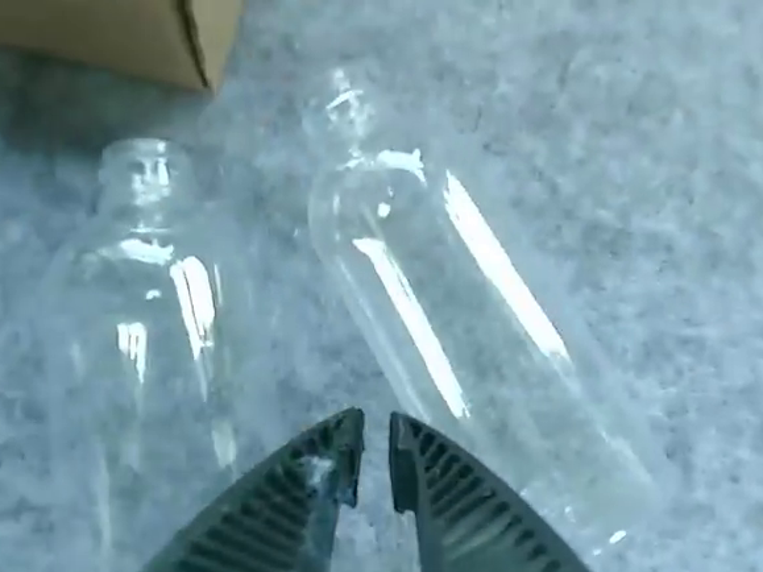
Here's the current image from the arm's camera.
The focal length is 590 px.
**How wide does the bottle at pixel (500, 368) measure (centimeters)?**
4.3

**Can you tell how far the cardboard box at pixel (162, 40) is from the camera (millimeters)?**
136

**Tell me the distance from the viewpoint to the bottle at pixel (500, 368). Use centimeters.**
14.8

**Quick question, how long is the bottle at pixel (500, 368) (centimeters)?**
11.8

